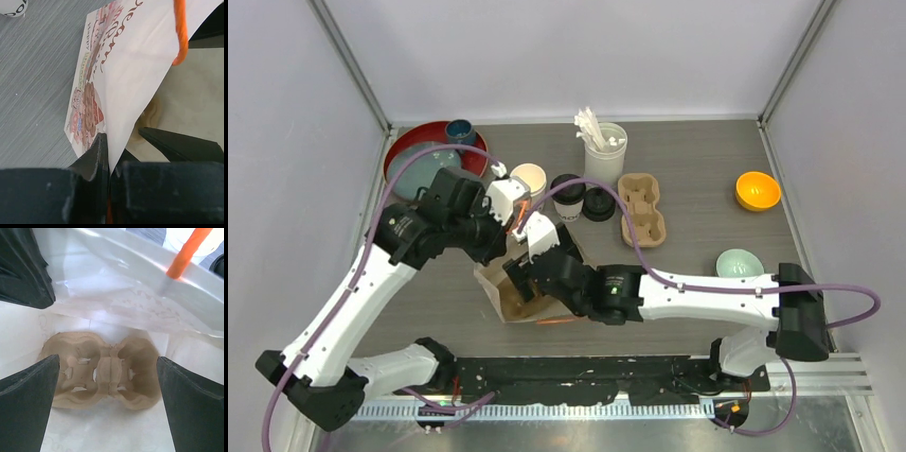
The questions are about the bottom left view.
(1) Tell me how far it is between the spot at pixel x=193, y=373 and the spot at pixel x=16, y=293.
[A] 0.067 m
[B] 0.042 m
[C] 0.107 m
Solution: C
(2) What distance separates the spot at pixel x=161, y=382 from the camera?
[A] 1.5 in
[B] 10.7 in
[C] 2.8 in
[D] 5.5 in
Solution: D
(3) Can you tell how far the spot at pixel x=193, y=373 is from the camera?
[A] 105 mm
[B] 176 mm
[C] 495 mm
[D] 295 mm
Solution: A
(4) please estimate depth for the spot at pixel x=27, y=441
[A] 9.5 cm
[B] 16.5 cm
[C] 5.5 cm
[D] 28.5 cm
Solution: A
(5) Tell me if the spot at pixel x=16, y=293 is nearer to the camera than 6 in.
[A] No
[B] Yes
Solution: B
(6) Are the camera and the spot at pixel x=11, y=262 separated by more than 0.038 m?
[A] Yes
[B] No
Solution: A
